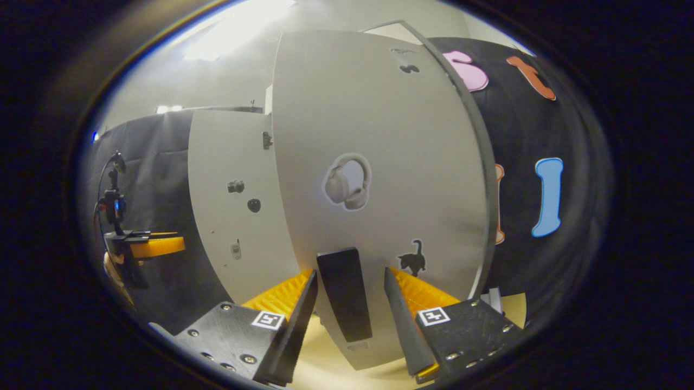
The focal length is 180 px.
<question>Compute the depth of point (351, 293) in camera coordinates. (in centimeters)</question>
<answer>13.7 cm</answer>
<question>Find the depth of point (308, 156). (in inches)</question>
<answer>5.0 in</answer>
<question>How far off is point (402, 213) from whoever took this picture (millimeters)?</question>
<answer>149 mm</answer>
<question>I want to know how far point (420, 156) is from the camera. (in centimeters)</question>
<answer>14.9 cm</answer>
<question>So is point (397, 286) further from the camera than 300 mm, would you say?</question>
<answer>Nope</answer>
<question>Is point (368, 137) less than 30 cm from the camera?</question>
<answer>Yep</answer>
